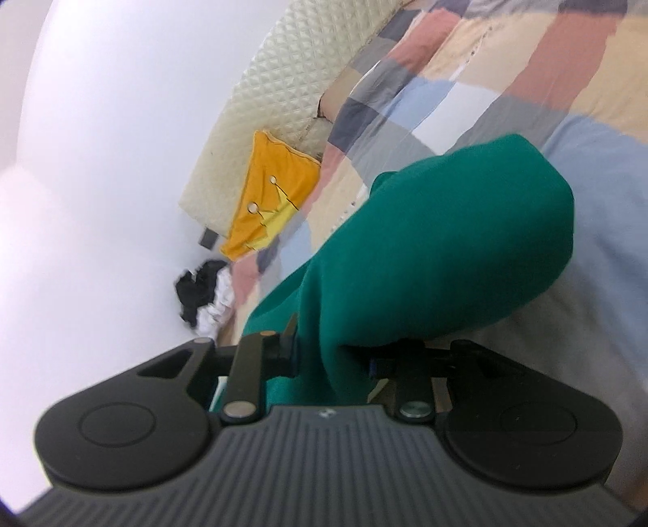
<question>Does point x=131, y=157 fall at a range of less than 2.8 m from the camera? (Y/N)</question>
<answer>Y.</answer>
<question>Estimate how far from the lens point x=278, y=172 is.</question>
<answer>In camera coordinates, point x=278, y=172 has a depth of 1.15 m.</answer>
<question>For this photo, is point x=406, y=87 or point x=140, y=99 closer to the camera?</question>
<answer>Looking at point x=406, y=87 and point x=140, y=99, what sits nearer the lens is point x=406, y=87.</answer>
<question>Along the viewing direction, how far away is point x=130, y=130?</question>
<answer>In camera coordinates, point x=130, y=130 has a depth of 1.22 m.</answer>
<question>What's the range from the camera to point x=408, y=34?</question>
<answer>The camera is separated from point x=408, y=34 by 0.74 m.</answer>
